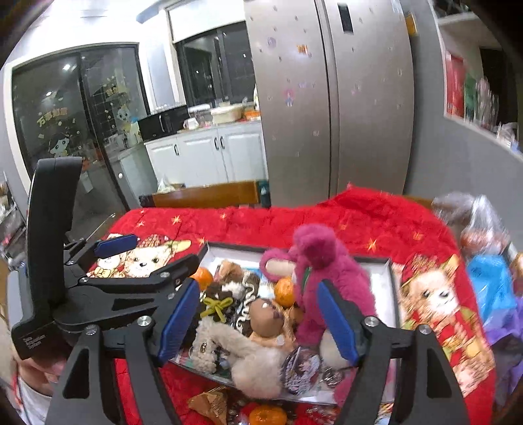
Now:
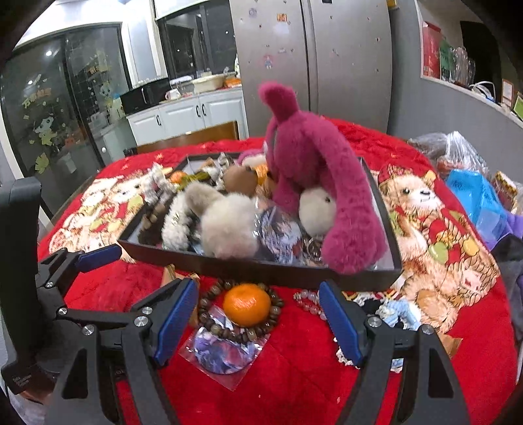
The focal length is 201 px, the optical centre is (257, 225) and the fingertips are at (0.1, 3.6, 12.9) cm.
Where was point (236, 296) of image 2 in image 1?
[259, 416]
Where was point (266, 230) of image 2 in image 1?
[289, 375]
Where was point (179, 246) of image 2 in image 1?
[208, 373]
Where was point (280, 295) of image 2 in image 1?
[295, 411]
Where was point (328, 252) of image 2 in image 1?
[342, 390]
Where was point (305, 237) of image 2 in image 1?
[323, 365]
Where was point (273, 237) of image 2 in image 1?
[294, 379]
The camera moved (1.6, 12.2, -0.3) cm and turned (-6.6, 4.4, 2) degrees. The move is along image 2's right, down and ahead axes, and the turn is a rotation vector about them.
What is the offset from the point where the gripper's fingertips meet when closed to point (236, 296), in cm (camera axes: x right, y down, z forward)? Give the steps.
In image 1: (259, 416)
Lens distortion: too large to triangulate
Estimated depth ~ 15.8 cm
Right of the camera ~ -1.7 cm
Down from the camera ~ 5.8 cm
Offset = (right, down, depth) - fingertips = (-1.7, 5.8, 15.8) - (0.1, 3.6, 12.9) = (-1.8, 2.2, 2.9) cm
Between the fingers? no
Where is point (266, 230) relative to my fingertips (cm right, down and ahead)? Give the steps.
In image 1: (289, 375)
Lens distortion: too large to triangulate
Estimated depth ~ 17.4 cm
Right of the camera = (x - centre x) * depth / focal length = (266 - 257) * 17.4 / 201 = 0.8 cm
Down from the camera = (y - centre y) * depth / focal length = (230 - 225) * 17.4 / 201 = 0.4 cm
Offset = (right, down, depth) - fingertips = (0.8, 0.4, 17.4) - (0.1, 3.6, 12.9) = (0.7, -3.2, 4.5) cm
Between the fingers? no
